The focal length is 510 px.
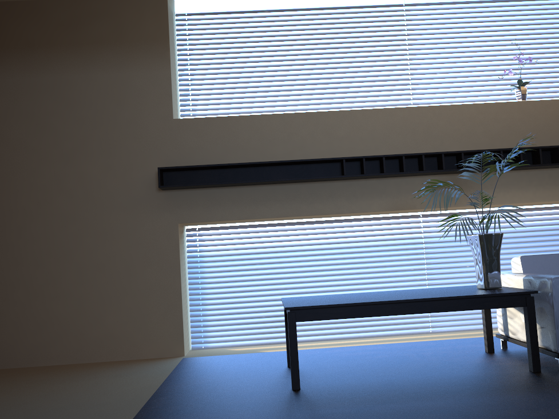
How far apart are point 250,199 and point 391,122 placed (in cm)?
176

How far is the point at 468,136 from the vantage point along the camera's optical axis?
5.60 metres

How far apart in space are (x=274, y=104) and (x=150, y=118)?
142 cm

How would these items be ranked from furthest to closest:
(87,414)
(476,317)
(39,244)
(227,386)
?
1. (476,317)
2. (39,244)
3. (227,386)
4. (87,414)

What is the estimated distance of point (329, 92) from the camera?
235 inches

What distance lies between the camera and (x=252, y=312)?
5.69m

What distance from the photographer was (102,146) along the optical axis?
5.48 m

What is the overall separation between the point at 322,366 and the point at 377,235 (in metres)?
1.95

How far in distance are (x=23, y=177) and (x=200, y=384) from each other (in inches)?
120

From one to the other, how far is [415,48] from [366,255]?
2.52 meters

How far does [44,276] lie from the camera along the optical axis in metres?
5.33

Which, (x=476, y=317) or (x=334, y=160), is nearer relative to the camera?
(x=334, y=160)

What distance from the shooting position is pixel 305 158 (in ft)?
18.1

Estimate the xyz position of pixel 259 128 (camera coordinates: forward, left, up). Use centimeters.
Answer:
(554, 22, 88)

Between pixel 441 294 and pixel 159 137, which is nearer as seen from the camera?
pixel 441 294

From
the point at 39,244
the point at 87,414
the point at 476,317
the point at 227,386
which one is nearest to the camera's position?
the point at 87,414

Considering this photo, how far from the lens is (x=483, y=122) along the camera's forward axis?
5.61 meters

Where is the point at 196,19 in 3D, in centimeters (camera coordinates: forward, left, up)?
(600, 97, 223)

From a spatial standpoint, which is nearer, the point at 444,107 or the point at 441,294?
the point at 441,294

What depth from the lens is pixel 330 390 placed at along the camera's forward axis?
3588mm

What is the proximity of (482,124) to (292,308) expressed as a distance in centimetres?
333

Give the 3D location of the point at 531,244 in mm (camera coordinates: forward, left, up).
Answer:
(5870, -2932, -413)

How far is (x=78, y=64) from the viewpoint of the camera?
556 centimetres
